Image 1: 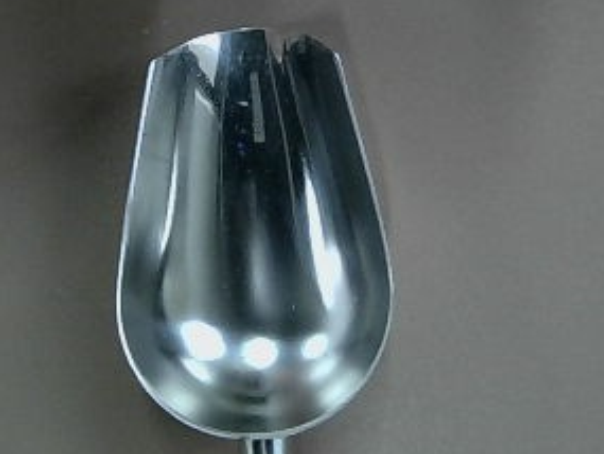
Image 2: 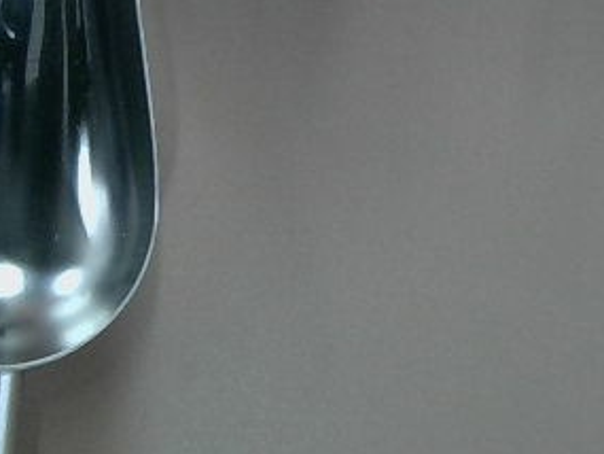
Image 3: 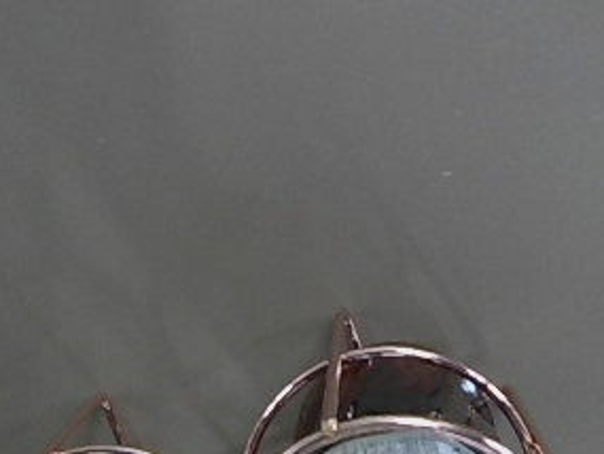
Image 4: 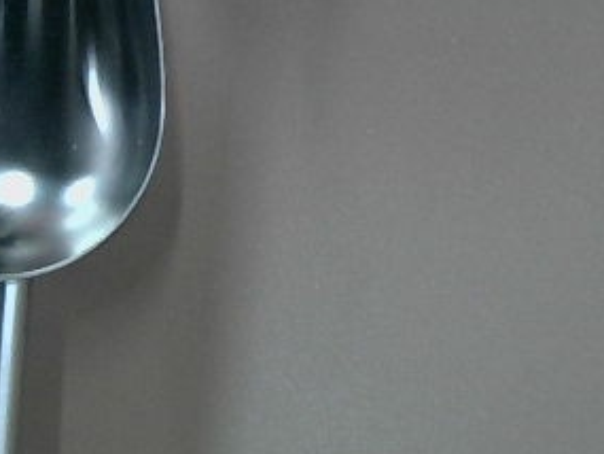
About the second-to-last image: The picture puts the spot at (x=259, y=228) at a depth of 0.333 m.
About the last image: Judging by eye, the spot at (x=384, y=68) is 0.319 m from the camera.
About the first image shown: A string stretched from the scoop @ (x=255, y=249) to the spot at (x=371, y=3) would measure 0.103 m.
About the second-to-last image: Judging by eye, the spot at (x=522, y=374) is 0.343 m from the camera.
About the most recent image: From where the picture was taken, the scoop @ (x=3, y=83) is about 0.298 m away.
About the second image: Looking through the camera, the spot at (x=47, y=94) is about 0.319 m away.
